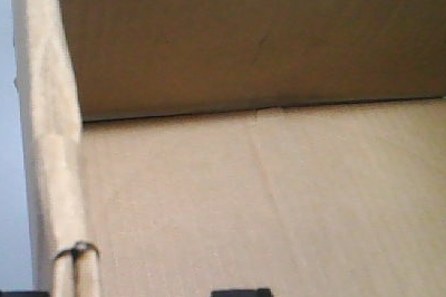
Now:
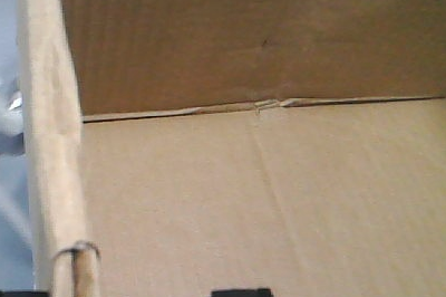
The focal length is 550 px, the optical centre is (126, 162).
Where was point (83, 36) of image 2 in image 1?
[81, 35]
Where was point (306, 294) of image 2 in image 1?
[303, 293]
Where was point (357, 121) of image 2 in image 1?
[355, 120]
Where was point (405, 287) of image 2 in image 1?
[402, 286]
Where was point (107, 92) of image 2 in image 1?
[106, 91]
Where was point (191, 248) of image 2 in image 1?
[189, 247]
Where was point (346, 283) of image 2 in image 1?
[343, 281]
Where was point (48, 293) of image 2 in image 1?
on the gripper
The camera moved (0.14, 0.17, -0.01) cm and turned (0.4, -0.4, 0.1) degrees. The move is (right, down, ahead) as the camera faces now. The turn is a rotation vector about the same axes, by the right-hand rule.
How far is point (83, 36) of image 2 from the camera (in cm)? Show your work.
In image 1: (81, 35)
Lens distortion: small
Without the rotation = (81, 35) rotated by (-0.4, 0.4, -0.1) degrees = (85, 39)
Shift in y = 39 − 36 = 3 px, too small to triangulate
Estimated depth ≈ 29.9 cm
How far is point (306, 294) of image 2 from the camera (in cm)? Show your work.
In image 1: (303, 293)
Lens distortion: small
Without the rotation = (303, 293) rotated by (-0.4, 0.4, -0.1) degrees = (308, 297)
Shift in y = 297 − 294 = 3 px, too small to triangulate
Estimated depth ≈ 30.5 cm
